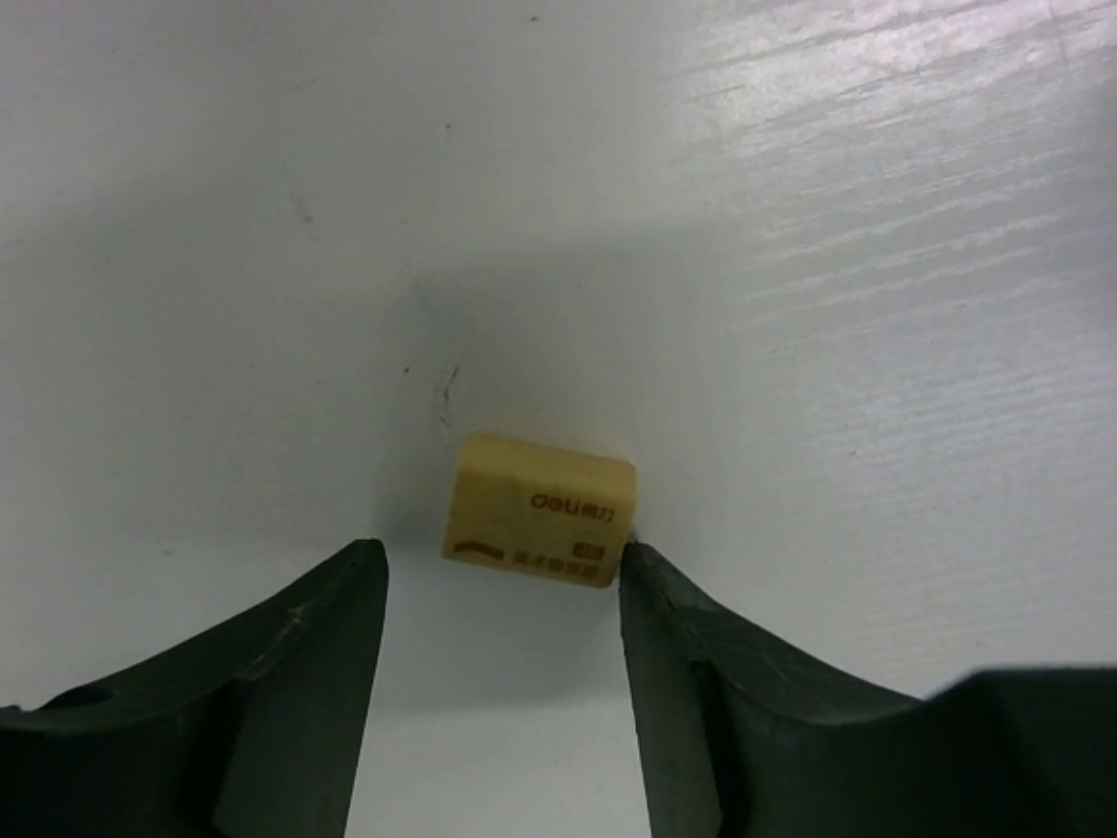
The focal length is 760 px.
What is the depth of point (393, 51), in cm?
11.1
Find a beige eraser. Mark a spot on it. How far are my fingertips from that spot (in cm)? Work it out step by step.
Where the fingertips would meet: at (499, 555), depth ≈ 14.9 cm
Beige eraser: at (544, 511), depth ≈ 13.3 cm
Ahead = object depth - fingertip depth = 13.3 - 14.9 = -1.6 cm
Right of the fingertips ≈ 0.8 cm
Down from the fingertips ≈ -0.9 cm
Total distance = √(ahead² + right² + down²) = √((-1.6)² + 0.8² + (-0.9)²) = 2.0 cm
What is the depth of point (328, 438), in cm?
14.4
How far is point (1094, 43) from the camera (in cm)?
10.3
